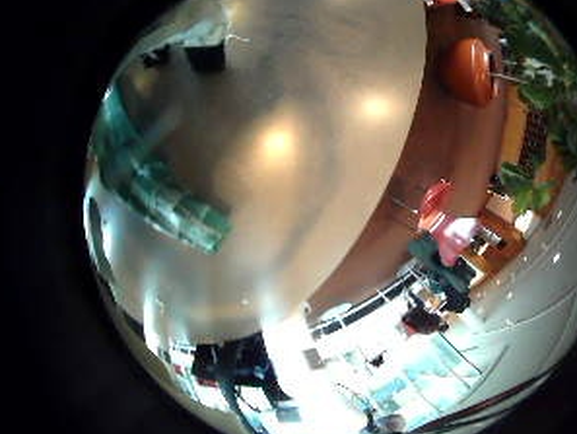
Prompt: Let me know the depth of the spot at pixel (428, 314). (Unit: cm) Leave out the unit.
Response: 138.3

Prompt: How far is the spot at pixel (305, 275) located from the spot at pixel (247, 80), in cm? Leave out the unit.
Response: 16.5

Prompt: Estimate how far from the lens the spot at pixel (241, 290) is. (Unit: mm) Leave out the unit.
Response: 149

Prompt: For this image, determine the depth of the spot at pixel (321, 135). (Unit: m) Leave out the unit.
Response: 0.077

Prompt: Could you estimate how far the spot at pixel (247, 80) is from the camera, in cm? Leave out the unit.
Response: 5.7

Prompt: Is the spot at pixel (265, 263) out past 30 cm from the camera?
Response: no

